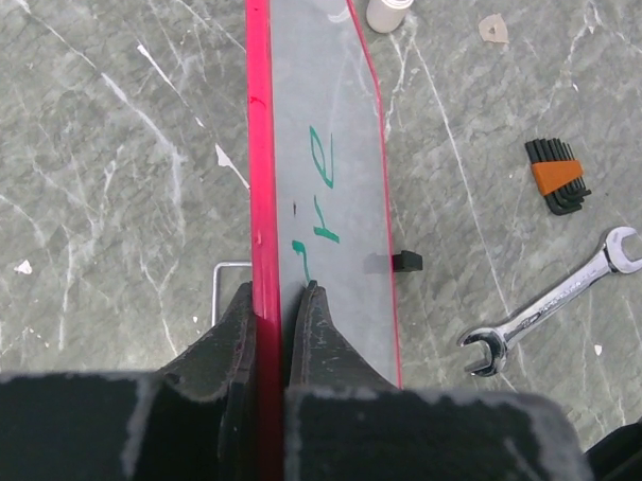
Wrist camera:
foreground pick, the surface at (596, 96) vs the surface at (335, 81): surface at (335, 81)
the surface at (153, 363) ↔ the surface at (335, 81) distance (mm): 268
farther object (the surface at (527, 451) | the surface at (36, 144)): surface at (36, 144)
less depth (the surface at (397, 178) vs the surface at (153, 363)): surface at (153, 363)
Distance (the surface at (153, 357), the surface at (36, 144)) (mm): 196
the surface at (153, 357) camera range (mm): 353
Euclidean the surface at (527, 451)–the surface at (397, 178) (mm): 398
